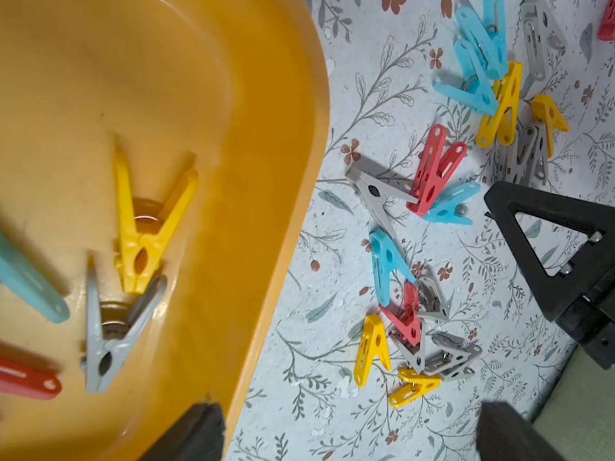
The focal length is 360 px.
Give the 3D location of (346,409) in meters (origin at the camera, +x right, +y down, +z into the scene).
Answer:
(0.034, 0.136, 0.296)

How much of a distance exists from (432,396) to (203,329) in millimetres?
278

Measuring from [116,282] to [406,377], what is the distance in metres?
0.231

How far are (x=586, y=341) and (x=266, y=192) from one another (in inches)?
6.59

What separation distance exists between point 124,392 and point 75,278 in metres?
0.063

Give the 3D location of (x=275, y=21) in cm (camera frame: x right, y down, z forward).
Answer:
(-0.9, -6.0, 11.1)

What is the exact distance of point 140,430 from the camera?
0.659ft

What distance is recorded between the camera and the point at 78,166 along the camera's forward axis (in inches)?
5.97

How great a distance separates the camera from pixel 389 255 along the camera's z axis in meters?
0.242

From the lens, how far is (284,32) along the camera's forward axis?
110 millimetres

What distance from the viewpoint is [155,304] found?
179 millimetres

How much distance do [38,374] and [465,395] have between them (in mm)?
385

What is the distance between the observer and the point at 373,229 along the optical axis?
23.7cm

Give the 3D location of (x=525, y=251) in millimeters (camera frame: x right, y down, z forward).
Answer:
(125, 12, 192)

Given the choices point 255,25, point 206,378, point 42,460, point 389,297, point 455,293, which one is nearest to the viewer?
point 255,25

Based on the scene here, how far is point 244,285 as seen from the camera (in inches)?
5.90

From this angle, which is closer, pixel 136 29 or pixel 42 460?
pixel 136 29

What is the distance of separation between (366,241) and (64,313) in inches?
6.22

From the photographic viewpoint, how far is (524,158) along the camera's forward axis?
0.266 meters

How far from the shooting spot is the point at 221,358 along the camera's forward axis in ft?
0.521

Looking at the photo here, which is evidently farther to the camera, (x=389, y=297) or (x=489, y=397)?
(x=489, y=397)

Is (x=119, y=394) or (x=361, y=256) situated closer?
(x=119, y=394)

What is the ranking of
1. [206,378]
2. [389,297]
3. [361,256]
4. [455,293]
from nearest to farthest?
[206,378] → [361,256] → [389,297] → [455,293]
